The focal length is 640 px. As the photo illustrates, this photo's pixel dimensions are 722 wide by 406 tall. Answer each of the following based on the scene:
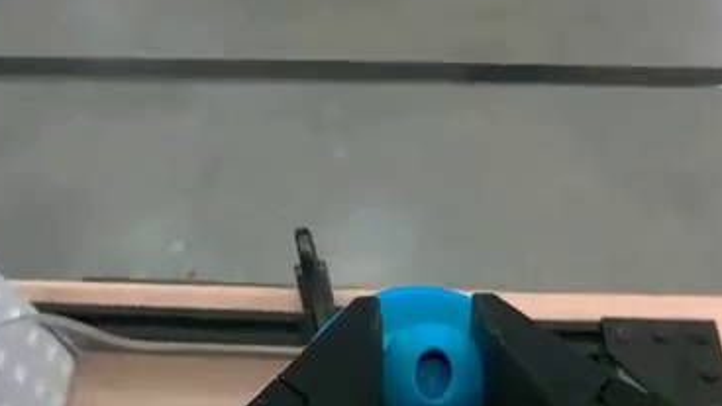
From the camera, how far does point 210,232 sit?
145.3 centimetres

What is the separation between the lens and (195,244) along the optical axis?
1436 mm

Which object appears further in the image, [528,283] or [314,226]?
[314,226]

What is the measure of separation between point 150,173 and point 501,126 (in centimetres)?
87.7

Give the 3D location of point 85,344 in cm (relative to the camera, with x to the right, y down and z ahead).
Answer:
(-15.0, 7.7, 34.8)

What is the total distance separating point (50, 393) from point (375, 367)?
29.7 centimetres

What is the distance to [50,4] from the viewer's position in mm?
1956

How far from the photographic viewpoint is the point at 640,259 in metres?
1.374

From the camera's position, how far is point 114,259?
141.9 cm

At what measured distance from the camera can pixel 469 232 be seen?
1.432 meters

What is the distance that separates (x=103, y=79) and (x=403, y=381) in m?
1.849

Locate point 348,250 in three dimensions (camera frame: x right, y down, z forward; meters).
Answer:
(-0.028, 0.105, 1.414)

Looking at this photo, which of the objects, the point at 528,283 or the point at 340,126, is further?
the point at 340,126

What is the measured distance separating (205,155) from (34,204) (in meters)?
0.410

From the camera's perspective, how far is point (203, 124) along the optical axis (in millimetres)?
1651

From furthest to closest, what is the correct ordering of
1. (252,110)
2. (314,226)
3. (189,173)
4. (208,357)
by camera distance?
(252,110) → (189,173) → (314,226) → (208,357)

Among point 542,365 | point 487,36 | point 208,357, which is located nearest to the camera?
point 542,365

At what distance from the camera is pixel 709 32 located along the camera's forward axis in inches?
70.87

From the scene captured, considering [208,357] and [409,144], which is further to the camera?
[409,144]

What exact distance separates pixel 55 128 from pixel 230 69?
47.3 centimetres

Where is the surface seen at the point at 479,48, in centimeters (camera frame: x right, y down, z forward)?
(33.2, -43.2, 178.7)

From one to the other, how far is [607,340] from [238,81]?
1539mm

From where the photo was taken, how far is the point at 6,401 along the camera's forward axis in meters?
0.287
